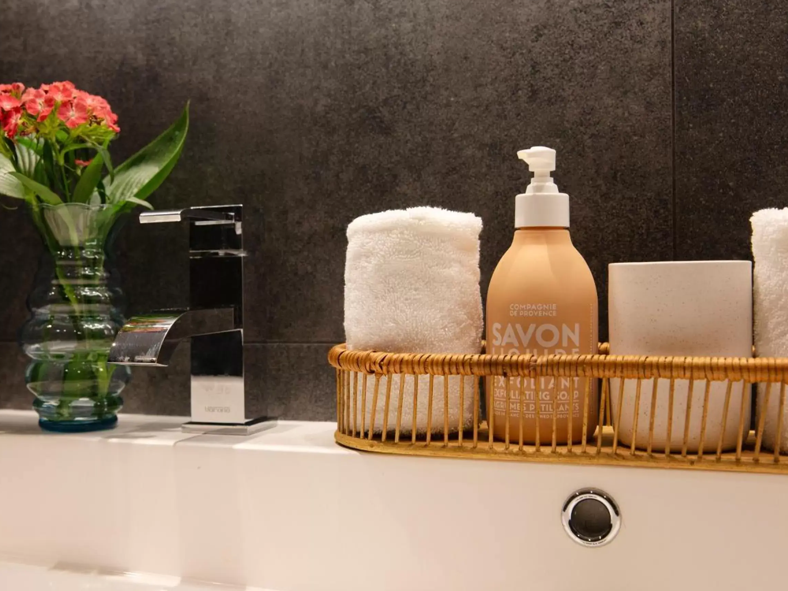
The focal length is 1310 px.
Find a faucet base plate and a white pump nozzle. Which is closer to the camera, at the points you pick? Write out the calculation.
Faucet base plate: at (232, 426), depth ≈ 91.4 cm
White pump nozzle: at (541, 193), depth ≈ 80.4 cm
Depths: 80.4 < 91.4
Closer: white pump nozzle
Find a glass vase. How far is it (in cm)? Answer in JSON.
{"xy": [74, 319], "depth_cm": 93.4}
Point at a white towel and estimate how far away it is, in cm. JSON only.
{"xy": [414, 305], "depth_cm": 80.5}
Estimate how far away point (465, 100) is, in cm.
93.0
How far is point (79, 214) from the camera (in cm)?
93.0
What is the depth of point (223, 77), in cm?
99.8
